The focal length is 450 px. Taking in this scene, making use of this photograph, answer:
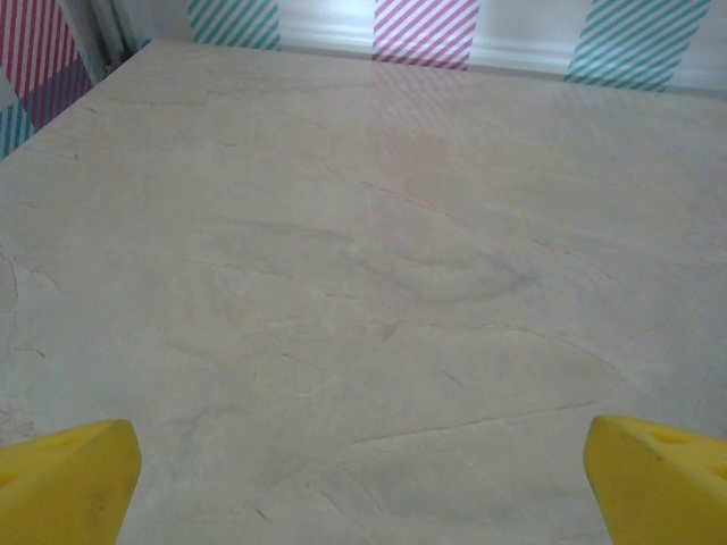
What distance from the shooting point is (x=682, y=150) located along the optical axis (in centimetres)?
31.2

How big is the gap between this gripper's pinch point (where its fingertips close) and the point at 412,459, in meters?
0.081

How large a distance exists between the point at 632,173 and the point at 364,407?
0.244 m

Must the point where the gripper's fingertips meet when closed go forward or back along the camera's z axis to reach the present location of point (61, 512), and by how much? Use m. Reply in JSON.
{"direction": "back", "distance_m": 0.022}

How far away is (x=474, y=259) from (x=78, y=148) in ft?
0.862

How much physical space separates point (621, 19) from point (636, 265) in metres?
0.246

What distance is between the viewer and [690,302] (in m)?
0.218

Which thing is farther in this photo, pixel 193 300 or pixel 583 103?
pixel 583 103

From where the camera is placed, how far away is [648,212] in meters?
0.265

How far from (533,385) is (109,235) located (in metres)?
0.223

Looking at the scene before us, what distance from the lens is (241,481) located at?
15.7 centimetres

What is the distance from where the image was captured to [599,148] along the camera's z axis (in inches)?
12.26

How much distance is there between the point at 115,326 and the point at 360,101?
0.241 meters

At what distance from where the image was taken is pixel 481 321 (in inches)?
8.14

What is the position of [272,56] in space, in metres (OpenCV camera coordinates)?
(-0.076, -0.194, 0.395)

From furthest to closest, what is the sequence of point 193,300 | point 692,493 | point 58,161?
point 58,161 > point 193,300 > point 692,493

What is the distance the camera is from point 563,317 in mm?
210

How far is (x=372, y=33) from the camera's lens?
39.6 centimetres

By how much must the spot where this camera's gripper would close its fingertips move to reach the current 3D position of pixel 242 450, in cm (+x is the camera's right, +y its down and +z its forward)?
(-4.3, 3.0, 7.1)

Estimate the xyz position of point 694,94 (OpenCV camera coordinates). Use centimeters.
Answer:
(29.7, -15.8, 38.9)

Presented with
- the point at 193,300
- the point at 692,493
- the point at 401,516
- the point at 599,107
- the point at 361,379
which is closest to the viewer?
the point at 692,493

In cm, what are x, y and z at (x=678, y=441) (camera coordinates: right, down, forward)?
(5.6, 2.9, 7.7)

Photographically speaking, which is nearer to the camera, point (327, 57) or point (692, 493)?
point (692, 493)

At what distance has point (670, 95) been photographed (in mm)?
367

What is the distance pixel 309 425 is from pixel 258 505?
0.108ft

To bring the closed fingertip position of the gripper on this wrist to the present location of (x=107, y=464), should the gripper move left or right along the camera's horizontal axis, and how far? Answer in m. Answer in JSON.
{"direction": "left", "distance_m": 0.048}

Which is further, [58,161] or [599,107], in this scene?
[599,107]
